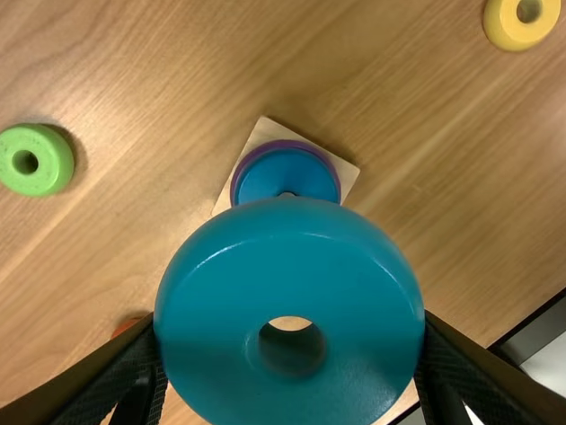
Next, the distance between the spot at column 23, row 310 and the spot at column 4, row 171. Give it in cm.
~12.2 centimetres

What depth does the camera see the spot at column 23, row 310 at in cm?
~29.4 centimetres

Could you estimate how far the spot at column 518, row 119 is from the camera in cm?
~27.6 centimetres

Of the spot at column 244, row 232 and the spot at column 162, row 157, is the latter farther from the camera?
yes

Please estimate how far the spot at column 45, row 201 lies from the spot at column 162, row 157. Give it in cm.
~9.9 centimetres

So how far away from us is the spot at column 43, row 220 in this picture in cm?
~27.7 centimetres

